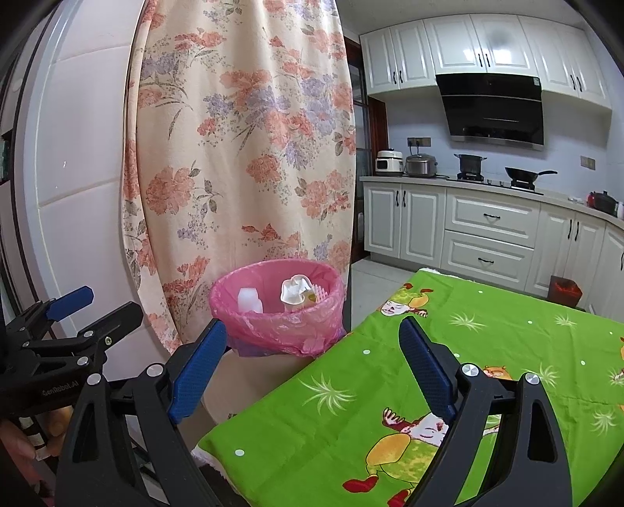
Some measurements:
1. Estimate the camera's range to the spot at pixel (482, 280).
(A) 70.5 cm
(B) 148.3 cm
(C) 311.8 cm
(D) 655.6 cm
(B)
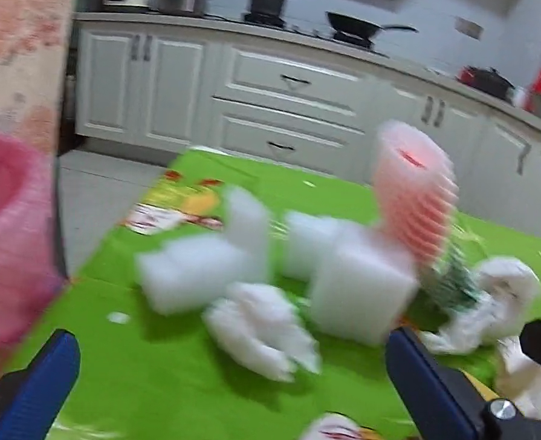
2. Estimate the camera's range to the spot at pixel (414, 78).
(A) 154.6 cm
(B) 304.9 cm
(A)
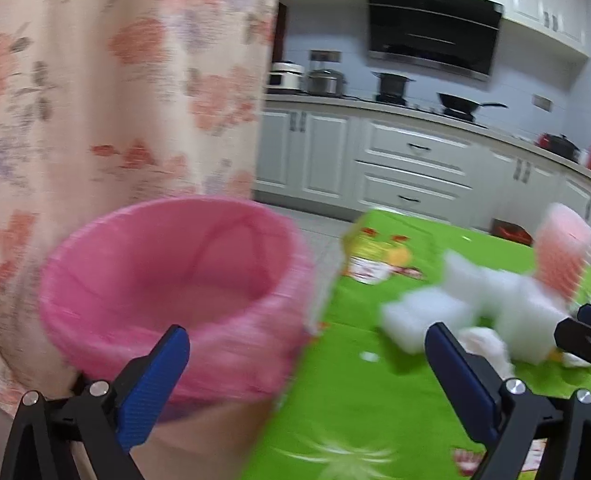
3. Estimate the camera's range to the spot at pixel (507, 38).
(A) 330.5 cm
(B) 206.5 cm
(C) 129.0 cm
(C)
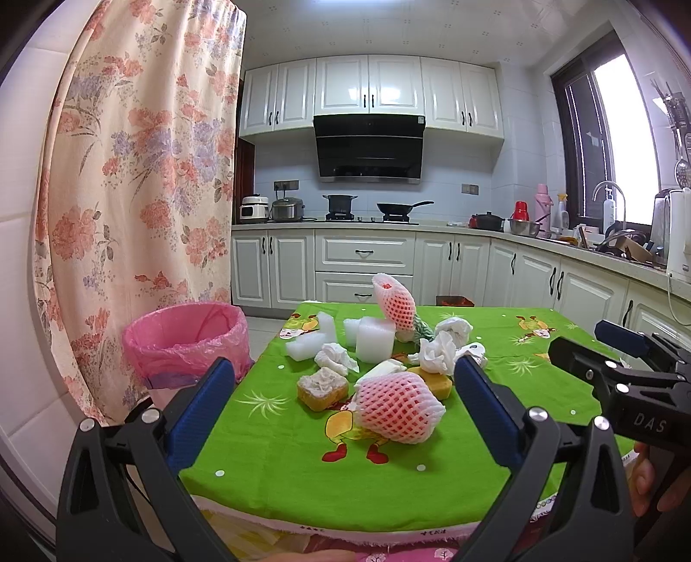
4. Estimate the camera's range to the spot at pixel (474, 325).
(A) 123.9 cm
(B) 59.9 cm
(B)
